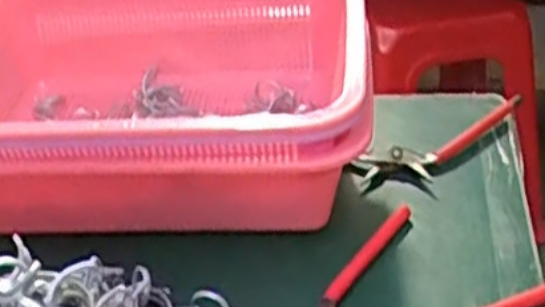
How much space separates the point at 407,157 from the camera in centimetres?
56.4

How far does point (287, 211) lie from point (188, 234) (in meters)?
0.07

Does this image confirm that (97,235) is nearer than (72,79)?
Yes

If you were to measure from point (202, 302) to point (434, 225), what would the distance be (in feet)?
0.49

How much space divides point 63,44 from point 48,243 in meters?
0.16

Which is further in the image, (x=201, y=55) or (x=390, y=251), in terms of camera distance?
(x=201, y=55)

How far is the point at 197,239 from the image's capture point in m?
0.51

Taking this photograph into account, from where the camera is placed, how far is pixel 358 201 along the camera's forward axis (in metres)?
0.53

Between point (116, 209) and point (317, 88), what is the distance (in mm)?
154

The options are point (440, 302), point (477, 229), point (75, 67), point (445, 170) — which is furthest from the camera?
point (75, 67)

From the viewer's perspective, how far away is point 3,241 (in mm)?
529

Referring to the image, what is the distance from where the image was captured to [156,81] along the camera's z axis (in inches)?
23.92

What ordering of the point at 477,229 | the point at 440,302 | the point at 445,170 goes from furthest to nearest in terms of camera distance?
the point at 445,170
the point at 477,229
the point at 440,302

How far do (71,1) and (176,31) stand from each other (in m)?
0.08

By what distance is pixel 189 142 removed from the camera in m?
0.46

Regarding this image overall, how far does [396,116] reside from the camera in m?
0.63

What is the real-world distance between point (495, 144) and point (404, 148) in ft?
0.20

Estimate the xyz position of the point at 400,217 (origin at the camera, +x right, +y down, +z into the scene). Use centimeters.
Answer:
(7.4, 3.7, 50.5)

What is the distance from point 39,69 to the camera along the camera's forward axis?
0.61 m

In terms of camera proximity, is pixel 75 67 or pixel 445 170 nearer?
pixel 445 170

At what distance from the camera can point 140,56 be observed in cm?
61.6

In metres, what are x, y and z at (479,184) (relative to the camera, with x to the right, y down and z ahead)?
(0.130, 0.019, 0.548)

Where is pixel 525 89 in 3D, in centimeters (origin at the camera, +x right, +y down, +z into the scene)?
(41.2, -10.4, 142.0)
